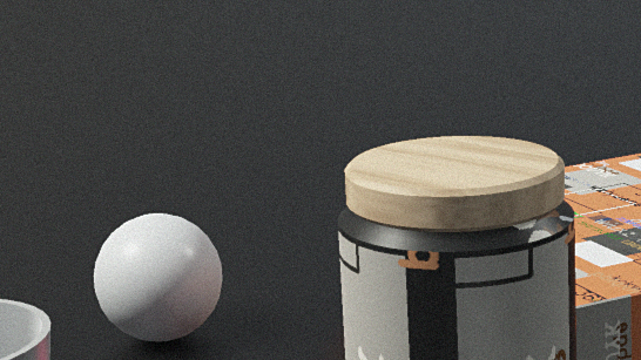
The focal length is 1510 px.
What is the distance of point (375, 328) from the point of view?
1.703 feet

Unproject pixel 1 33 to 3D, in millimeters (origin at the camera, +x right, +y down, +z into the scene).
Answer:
(-384, -177, 1819)

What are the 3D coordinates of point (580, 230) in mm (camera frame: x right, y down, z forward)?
(129, 25, 749)

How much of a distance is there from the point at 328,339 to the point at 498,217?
0.973ft

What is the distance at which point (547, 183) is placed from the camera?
1.670ft

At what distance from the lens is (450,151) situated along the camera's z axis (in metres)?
0.545

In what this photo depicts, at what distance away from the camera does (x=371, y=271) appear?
1.686 ft

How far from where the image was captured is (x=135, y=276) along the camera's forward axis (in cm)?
75.7

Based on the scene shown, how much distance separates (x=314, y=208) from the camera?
1018mm

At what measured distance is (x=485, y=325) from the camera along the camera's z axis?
19.86 inches

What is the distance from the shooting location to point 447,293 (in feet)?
1.646

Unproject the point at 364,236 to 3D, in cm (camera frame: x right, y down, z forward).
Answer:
(1.5, 1.9, 51.5)

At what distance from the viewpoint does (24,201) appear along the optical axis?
107.6 centimetres
